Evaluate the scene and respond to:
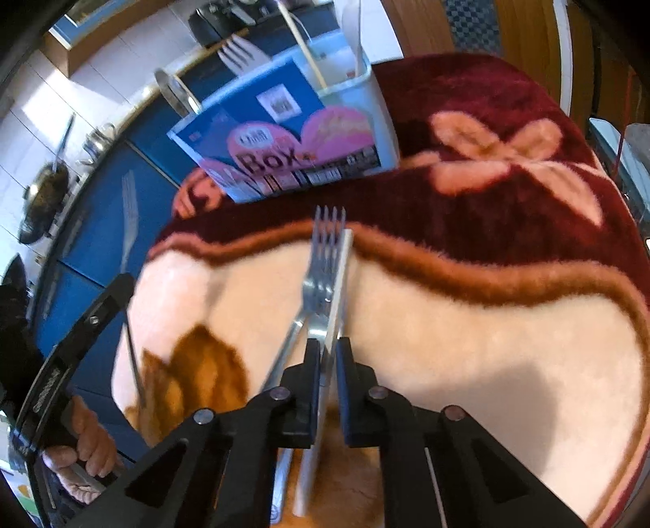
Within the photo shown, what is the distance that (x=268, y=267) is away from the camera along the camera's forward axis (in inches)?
7.32

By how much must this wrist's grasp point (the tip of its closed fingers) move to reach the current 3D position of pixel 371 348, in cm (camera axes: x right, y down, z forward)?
(2.4, -0.1, 0.1)

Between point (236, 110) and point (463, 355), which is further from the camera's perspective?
point (236, 110)

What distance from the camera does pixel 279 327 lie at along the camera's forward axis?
160mm

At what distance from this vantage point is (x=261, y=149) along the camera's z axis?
0.544 ft

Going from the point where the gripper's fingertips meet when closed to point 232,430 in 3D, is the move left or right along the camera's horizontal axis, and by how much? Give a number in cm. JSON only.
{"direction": "left", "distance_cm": 3.1}

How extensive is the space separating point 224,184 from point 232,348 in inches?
6.42

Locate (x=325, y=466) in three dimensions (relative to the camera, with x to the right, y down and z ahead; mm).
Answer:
(0, 102, 110)

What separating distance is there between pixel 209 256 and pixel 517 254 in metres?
0.256

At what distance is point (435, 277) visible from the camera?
0.425 ft

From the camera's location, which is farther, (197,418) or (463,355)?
(463,355)

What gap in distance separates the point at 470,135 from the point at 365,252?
0.159 metres

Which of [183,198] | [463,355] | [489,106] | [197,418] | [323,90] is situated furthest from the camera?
[183,198]

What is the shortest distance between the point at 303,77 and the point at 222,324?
0.185 metres

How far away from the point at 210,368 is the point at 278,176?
0.552ft

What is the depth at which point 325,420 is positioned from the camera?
0.121m

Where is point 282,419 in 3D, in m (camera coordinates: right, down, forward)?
(-0.014, 0.044, 0.071)

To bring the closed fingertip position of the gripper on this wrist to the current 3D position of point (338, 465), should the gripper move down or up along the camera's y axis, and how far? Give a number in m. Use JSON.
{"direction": "down", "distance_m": 0.062}

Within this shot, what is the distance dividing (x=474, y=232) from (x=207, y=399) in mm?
220

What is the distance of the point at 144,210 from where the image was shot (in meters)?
0.563

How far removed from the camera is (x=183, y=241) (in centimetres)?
27.7

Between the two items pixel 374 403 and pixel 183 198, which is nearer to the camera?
pixel 374 403

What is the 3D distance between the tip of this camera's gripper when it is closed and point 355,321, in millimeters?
23

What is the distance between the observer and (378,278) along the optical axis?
14.5cm

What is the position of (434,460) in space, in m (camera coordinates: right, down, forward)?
(0.035, 0.058, 0.060)

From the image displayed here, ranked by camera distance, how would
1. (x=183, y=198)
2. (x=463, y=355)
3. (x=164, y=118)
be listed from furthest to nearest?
1. (x=164, y=118)
2. (x=183, y=198)
3. (x=463, y=355)

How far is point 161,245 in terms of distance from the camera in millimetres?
312
